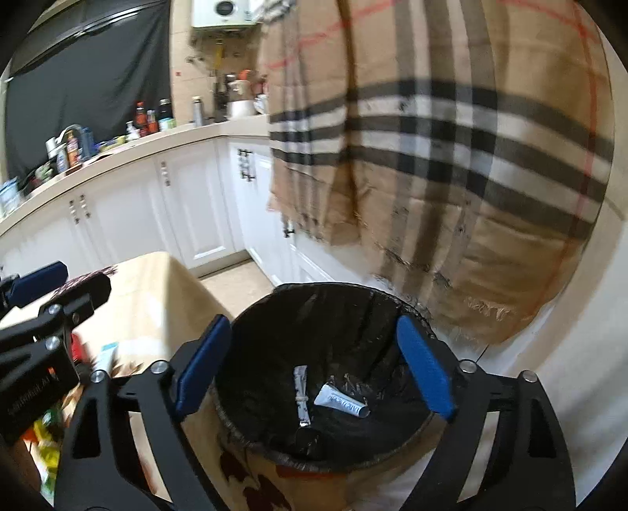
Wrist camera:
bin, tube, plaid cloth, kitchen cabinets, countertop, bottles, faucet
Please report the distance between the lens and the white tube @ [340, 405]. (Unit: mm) 350mm
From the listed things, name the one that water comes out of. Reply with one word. Faucet
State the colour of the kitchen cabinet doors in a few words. They are white.
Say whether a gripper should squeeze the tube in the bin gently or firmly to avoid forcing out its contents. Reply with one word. Gently
